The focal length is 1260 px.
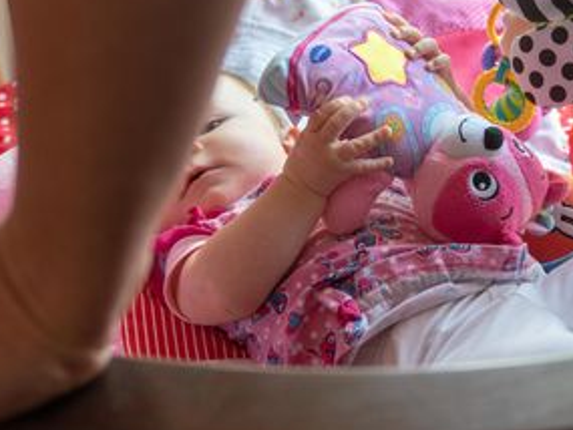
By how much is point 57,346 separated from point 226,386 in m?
0.07

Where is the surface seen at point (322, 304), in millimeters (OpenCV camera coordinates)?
(31, 76, 1089)

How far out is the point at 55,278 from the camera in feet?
1.53

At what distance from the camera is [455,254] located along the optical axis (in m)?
1.10

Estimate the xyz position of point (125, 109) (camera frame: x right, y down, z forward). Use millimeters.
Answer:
(-54, -35, 425)

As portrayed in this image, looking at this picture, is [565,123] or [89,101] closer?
[89,101]

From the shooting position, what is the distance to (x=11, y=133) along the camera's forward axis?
1459 mm

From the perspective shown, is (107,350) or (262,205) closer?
(107,350)

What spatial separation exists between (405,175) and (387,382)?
0.68 metres

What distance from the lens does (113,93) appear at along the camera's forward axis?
422 mm

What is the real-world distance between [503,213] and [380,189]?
0.38 ft

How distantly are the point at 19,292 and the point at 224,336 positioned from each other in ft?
2.42

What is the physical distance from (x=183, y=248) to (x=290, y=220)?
136 mm

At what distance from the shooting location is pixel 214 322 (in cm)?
117

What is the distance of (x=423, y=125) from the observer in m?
1.17

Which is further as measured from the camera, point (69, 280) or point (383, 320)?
point (383, 320)

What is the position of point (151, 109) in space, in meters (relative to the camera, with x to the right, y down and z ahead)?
(-0.05, -0.04, 0.43)

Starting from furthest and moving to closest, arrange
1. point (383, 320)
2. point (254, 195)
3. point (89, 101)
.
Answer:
point (254, 195) > point (383, 320) > point (89, 101)

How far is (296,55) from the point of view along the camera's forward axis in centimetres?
124

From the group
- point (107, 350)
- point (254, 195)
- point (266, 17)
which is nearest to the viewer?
point (107, 350)

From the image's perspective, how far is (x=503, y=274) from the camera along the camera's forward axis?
1.11 metres

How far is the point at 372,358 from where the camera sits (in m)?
1.10

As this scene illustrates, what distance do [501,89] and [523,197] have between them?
30 cm
